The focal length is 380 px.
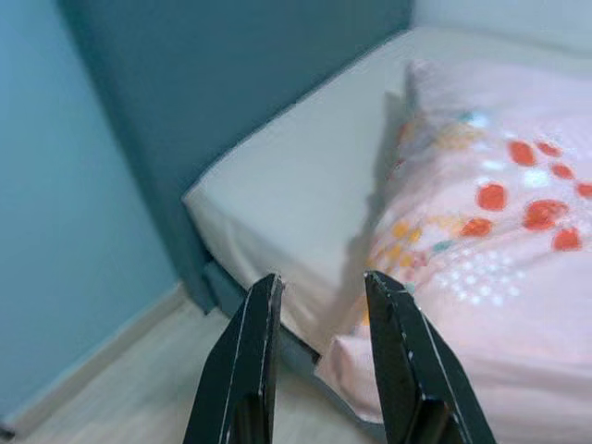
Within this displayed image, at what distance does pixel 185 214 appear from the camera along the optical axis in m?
0.70

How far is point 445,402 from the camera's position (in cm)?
6.8

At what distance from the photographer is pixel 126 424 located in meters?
0.78

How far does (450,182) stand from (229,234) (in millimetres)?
368

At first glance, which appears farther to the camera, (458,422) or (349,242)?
(349,242)

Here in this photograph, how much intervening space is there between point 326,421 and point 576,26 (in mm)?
1006

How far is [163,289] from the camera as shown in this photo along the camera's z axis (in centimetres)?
88.9

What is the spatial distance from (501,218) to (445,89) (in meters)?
0.29

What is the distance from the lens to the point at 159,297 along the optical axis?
0.89 meters

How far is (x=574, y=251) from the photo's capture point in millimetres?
299

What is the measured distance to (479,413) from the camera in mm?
67

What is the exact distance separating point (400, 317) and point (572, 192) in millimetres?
329

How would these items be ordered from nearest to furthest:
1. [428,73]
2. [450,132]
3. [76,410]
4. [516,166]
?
1. [516,166]
2. [450,132]
3. [428,73]
4. [76,410]

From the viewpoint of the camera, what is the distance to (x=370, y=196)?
1.841ft

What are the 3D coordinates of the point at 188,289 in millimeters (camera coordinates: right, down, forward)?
(-276, 168, 924)

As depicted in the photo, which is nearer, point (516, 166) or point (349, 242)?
point (516, 166)

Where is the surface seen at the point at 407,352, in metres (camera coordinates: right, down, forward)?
(0.022, 0.028, 0.079)

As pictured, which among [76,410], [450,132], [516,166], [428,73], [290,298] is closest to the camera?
[516,166]

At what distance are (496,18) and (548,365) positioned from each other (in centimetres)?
88.9

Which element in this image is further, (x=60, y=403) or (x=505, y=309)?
(x=60, y=403)

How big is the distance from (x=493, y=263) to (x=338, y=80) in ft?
1.96

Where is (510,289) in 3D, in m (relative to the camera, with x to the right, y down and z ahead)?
(0.165, 0.054, 0.295)

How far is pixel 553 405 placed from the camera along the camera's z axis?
28.1 cm
